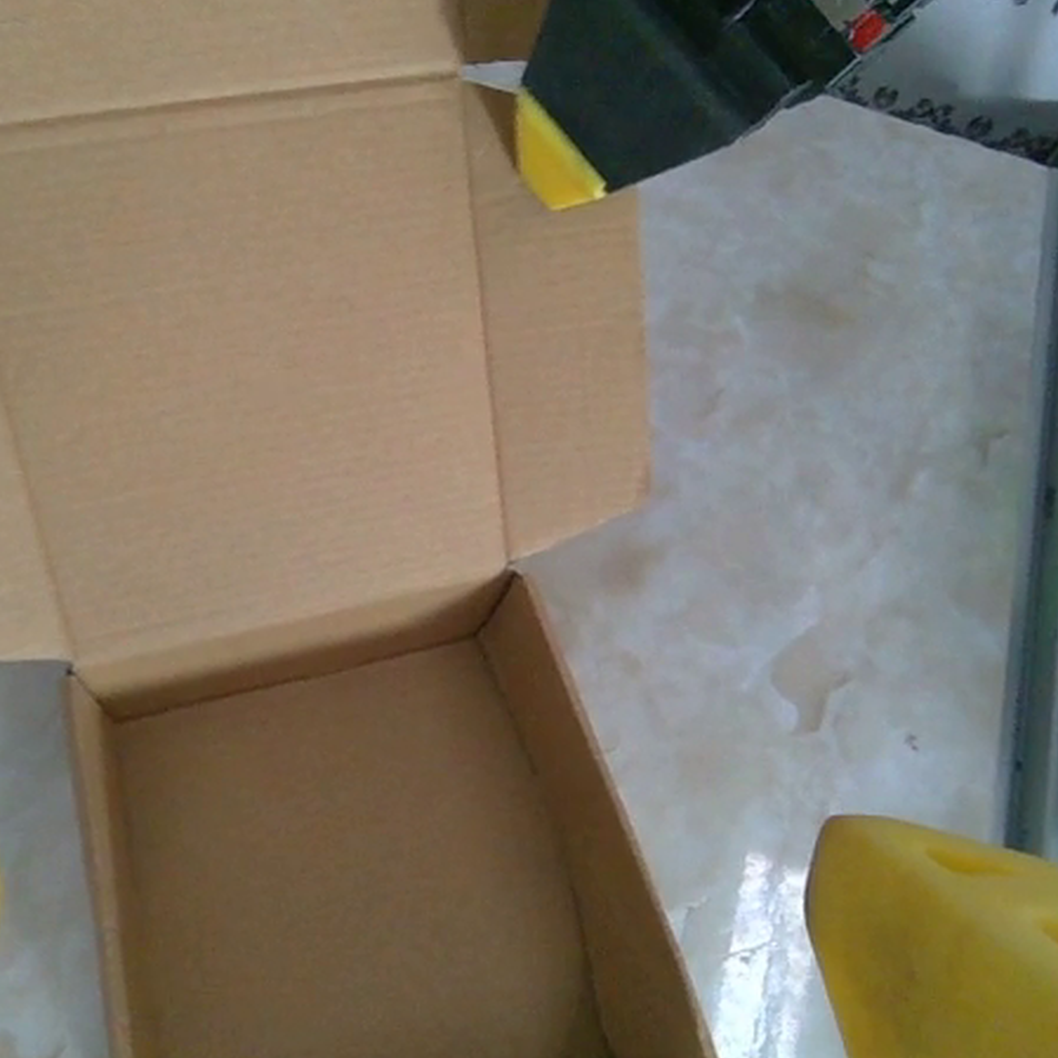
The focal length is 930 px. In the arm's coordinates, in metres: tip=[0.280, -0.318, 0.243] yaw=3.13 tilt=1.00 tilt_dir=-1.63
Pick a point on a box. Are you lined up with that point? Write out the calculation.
Box: pixel (208, 371)
Where the gripper would land if lowered straight down: (340, 1003)
Gap right in the picture ≈ -0.046 m
Gap up in the picture ≈ 0.147 m
Picture right, in the arm's axes = (cos(yaw), sin(yaw)) = (cos(3.13), sin(3.13)) = (-1.000, 0.012)
Picture up, in the arm's axes = (-sin(yaw), cos(yaw)) = (-0.012, -1.000)
Move = gap right × picture right + gap up × picture up = -0.046 × (-1.000, 0.012) + 0.147 × (-0.012, -1.000) = (0.044, -0.148) m
Goal = tip + move = (0.280, -0.318) + (0.044, -0.148) = (0.324, -0.466) m
Length of the move = √(0.044² + (-0.148)²) = 0.154 m
Lined up (within 0.02 m)? 0.154 ≥ 0.02, so no
